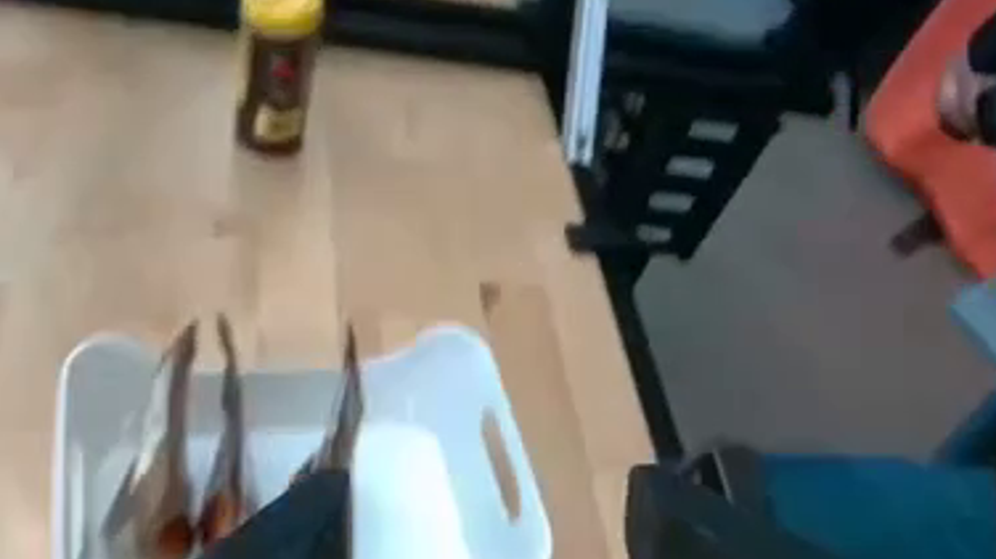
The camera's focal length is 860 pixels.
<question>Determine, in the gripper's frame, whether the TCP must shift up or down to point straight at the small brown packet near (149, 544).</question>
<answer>Down.</answer>
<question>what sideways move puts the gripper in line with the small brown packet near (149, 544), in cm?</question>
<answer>Left by 11.1 centimeters.</answer>
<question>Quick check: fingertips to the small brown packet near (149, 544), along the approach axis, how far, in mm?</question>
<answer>Around 199 millimeters.</answer>
